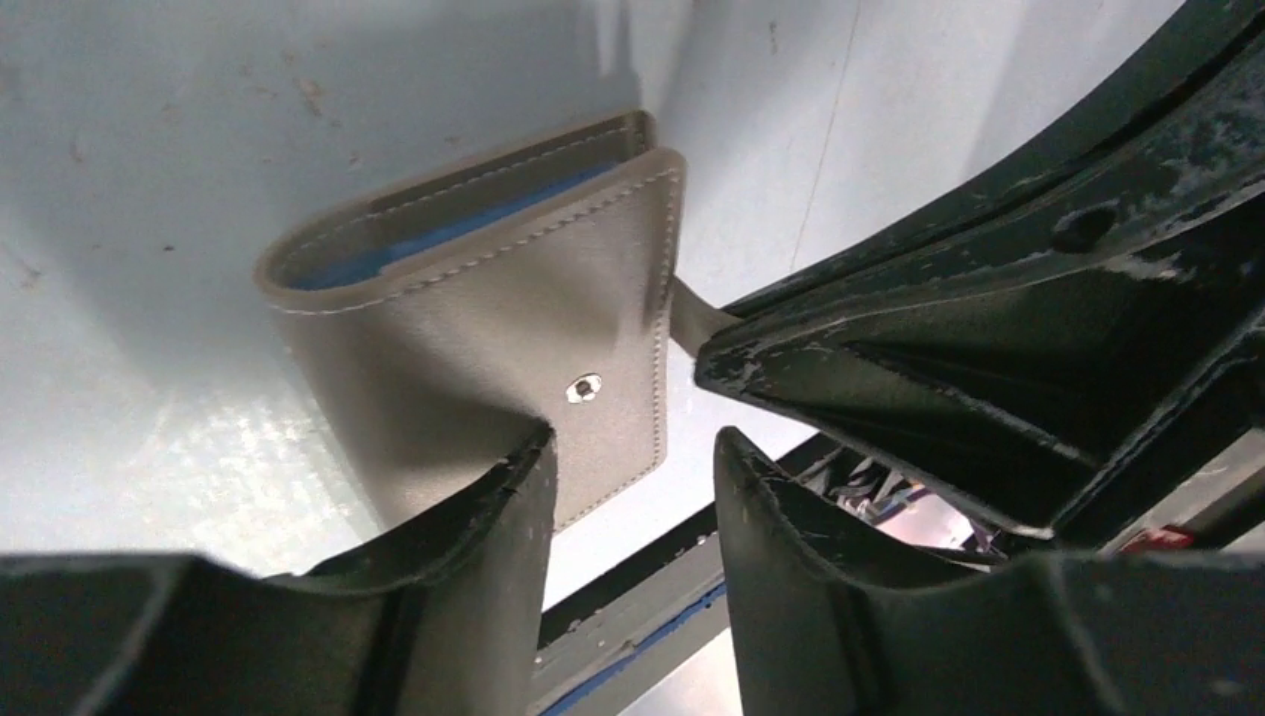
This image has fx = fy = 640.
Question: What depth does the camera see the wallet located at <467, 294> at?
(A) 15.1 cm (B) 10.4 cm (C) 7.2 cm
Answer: B

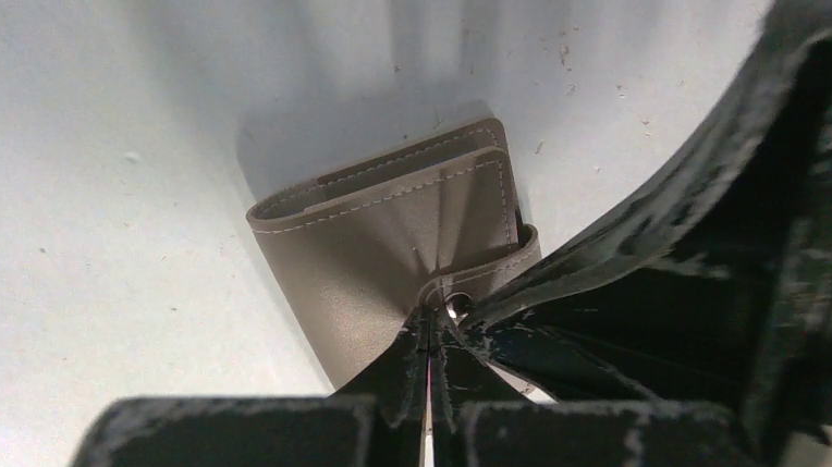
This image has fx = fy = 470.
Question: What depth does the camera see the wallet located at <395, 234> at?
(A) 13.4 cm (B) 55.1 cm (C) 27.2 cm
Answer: A

